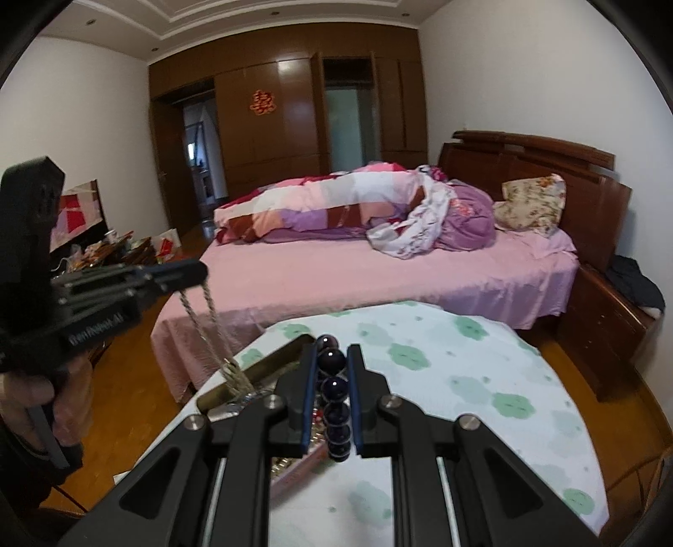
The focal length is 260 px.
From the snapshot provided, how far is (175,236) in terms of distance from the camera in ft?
8.827

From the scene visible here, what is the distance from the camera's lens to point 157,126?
2.268 m

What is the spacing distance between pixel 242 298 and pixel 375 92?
112.52 inches

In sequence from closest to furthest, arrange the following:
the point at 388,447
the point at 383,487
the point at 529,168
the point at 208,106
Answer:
the point at 388,447 < the point at 383,487 < the point at 529,168 < the point at 208,106

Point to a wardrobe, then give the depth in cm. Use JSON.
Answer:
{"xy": [274, 139], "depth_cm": 267.5}

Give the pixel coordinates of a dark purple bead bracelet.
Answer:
(335,387)

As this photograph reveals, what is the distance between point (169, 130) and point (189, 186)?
99.7cm

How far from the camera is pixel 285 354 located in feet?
1.210

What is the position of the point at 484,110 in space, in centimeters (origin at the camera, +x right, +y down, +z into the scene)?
(142.8, -161.4, 160.7)

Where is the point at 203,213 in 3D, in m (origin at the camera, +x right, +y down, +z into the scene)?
(-2.076, -1.226, 3.815)

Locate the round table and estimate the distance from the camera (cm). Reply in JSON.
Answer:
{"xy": [463, 379], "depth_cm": 32.1}

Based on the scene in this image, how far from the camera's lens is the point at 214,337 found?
806mm

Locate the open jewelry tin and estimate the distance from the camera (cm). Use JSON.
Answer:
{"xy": [257, 370], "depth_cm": 34.2}

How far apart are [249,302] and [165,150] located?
3205mm

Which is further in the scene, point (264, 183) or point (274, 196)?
point (264, 183)

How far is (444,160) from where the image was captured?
7.321 feet

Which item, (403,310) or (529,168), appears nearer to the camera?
(403,310)

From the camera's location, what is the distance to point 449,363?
350mm

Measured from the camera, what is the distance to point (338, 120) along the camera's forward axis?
3.231 metres

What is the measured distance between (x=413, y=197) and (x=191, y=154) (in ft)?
13.285

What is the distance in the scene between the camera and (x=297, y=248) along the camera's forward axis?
114.1 centimetres
